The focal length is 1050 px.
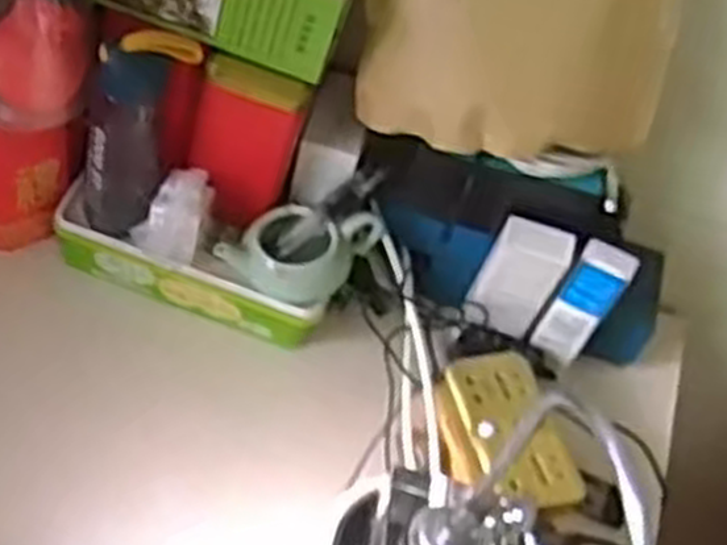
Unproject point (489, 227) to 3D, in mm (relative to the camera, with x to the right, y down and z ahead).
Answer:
(95, -40, 918)

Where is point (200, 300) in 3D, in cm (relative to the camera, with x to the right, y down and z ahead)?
(-14.6, 2.5, 92.1)

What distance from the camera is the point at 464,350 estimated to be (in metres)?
0.97

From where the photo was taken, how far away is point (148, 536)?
33.83 inches

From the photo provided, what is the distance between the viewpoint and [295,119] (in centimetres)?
84.3

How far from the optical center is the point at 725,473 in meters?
1.19

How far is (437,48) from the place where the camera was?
0.79m

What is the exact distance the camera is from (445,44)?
0.79 m

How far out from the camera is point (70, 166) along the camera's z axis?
89.6cm

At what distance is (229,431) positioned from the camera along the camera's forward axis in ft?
3.15

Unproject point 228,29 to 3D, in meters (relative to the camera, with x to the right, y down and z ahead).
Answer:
(-0.105, -0.189, 0.800)

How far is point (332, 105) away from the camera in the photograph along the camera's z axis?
3.022ft
